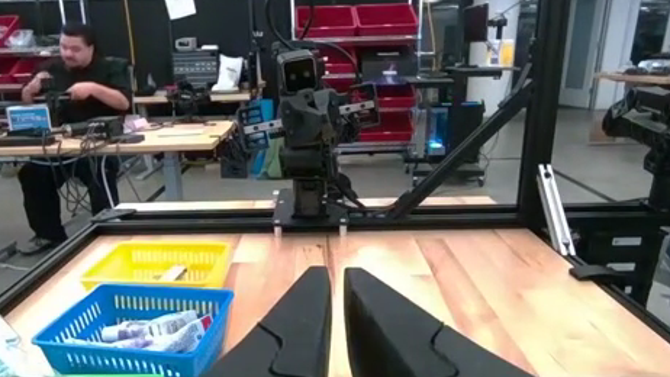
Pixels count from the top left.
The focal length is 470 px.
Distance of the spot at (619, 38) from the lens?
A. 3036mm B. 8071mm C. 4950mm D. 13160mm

C. 4950mm

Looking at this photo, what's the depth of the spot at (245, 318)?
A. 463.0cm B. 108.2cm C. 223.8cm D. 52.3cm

D. 52.3cm

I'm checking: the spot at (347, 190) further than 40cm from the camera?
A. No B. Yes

B. Yes

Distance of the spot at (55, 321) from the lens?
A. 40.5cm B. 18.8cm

A. 40.5cm

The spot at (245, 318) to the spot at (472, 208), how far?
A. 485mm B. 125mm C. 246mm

A. 485mm

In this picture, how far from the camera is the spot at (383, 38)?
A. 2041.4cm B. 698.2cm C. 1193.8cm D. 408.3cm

D. 408.3cm

